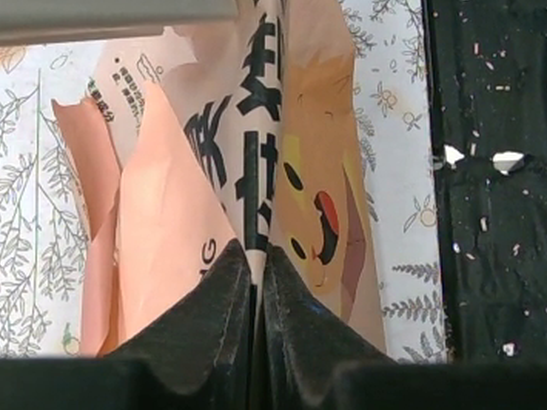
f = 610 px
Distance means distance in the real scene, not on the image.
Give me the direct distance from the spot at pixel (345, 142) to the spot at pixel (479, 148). 10.7 cm.
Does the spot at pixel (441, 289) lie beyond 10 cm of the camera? Yep.
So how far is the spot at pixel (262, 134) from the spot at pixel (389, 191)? 18.6 cm.
